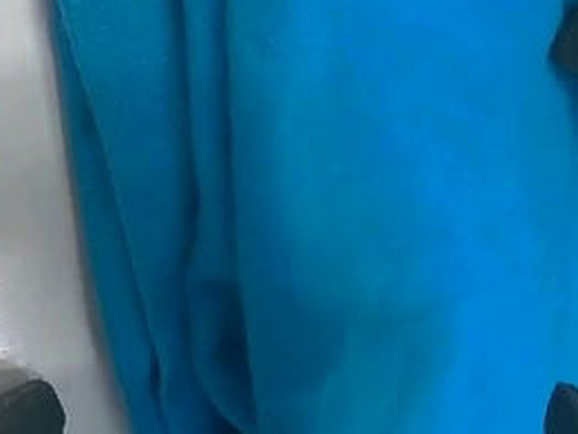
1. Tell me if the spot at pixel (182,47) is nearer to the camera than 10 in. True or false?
True.
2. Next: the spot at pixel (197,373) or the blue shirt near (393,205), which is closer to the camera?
The spot at pixel (197,373).
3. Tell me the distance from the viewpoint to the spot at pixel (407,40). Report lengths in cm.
17.1 cm.
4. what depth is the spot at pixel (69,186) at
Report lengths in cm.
14.8 cm.
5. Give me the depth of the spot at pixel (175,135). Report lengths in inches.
5.4 in.
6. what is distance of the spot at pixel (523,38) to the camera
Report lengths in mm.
215 mm.
